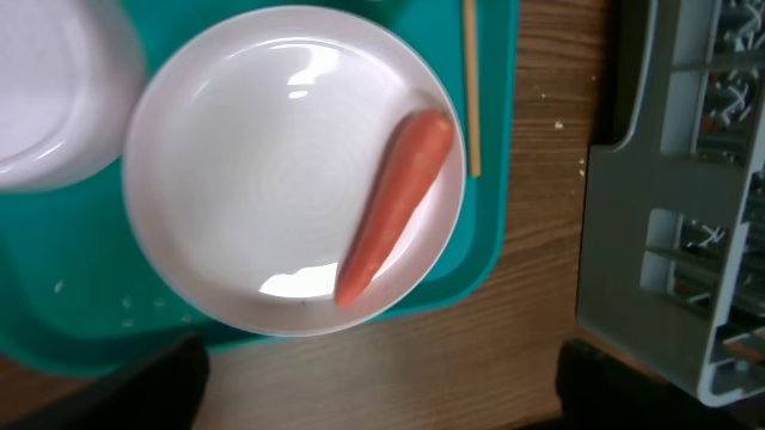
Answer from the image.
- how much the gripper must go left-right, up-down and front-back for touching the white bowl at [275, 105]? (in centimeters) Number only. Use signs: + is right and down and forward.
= -6.0, -3.2, +14.9
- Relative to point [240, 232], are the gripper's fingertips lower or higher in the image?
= lower
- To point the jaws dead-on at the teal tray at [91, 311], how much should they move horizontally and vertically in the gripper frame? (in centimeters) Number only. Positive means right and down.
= -16.7, +7.4
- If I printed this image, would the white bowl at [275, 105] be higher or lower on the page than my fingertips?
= higher
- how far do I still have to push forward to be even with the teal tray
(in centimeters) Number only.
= 10.3
